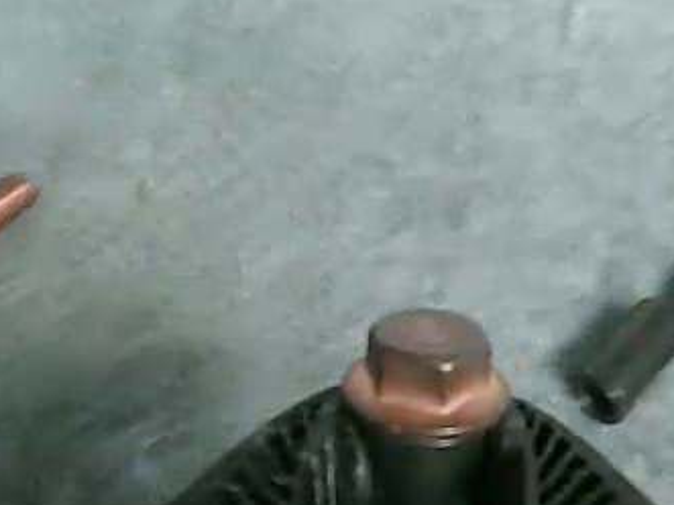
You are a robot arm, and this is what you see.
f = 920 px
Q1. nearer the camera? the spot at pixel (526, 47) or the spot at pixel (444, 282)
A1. spot at pixel (444, 282)

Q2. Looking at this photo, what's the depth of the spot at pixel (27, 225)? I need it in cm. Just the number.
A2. 24.8

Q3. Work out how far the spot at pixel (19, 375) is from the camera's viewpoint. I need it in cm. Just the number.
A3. 22.3

